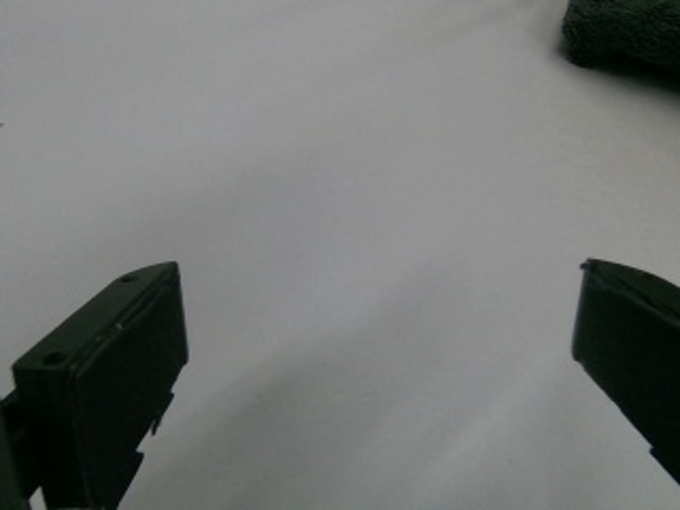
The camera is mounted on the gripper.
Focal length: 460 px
### how far past the spot at (98, 205) is the spot at (298, 94), depth-wise
Roughly is fine.
45 millimetres

### What's the range from the camera to the spot at (207, 449)? Roughly is fine.
124 millimetres

### For this image, is the camera closer to the spot at (528, 149) or not, when compared with the spot at (494, 307)?
No

